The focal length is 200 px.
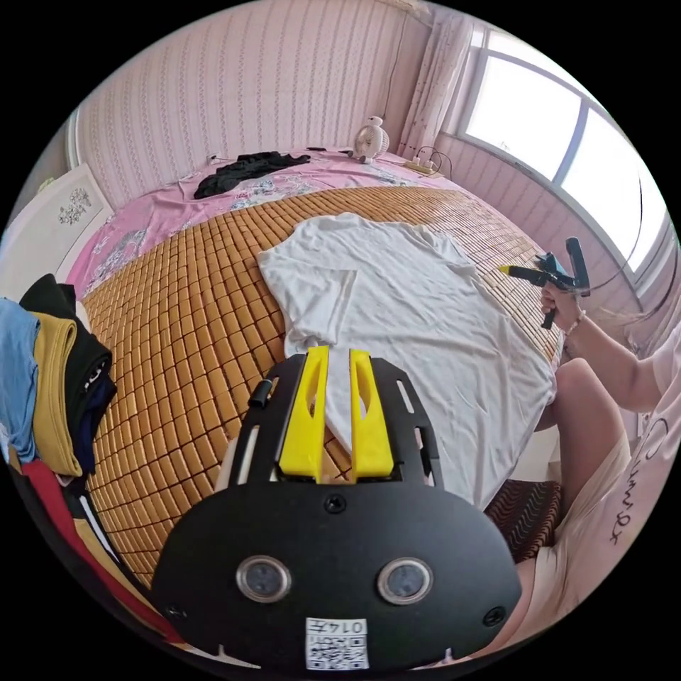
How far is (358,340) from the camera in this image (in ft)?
1.020

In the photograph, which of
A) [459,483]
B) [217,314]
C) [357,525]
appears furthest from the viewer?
[217,314]

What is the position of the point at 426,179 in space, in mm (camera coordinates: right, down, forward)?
(535, -1077, 946)

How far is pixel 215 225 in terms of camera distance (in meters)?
0.449

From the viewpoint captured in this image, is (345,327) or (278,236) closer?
(345,327)

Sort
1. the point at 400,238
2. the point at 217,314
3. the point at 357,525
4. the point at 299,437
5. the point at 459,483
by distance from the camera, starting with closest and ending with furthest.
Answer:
the point at 357,525
the point at 299,437
the point at 459,483
the point at 217,314
the point at 400,238

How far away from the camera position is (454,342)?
0.333m

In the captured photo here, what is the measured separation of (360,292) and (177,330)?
13.61 inches

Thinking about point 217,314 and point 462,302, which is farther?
point 462,302

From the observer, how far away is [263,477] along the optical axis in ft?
0.180

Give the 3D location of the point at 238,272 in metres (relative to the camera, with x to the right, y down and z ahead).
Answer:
(-0.213, -0.153, 0.360)

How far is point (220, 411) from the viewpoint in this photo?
0.237m

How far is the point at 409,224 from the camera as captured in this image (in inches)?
20.12

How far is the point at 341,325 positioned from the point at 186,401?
0.884 feet

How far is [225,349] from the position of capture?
0.928 feet

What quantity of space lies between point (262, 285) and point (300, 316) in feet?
0.368

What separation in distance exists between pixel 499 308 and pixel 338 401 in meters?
0.442

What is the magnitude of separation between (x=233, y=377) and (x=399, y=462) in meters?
0.271

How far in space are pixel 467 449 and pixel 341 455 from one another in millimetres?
190

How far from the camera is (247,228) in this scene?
453mm

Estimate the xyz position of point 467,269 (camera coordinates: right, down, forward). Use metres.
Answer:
(0.322, -0.202, 0.440)

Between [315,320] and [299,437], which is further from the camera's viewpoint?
[315,320]

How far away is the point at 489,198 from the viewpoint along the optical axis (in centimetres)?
123.3
